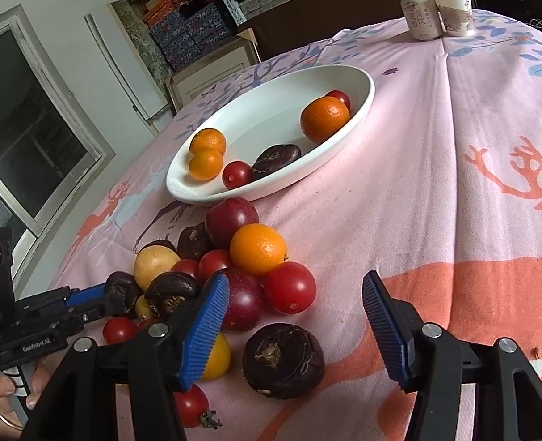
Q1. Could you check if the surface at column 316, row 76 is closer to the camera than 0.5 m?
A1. yes

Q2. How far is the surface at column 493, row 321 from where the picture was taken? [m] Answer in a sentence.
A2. The depth is 0.089 m.

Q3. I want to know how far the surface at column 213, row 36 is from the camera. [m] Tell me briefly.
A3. Roughly 1.297 m from the viewpoint.

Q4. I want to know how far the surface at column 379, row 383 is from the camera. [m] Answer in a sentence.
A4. It's 0.101 m away.

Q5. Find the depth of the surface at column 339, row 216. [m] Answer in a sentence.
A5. The depth is 0.188 m.

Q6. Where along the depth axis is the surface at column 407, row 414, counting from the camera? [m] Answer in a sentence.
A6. The surface at column 407, row 414 sits about 0.084 m away.

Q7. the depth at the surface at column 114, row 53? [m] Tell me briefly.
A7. 1.192 m or so.

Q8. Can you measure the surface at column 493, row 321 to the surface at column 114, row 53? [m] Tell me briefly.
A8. Roughly 1.806 m in a straight line.

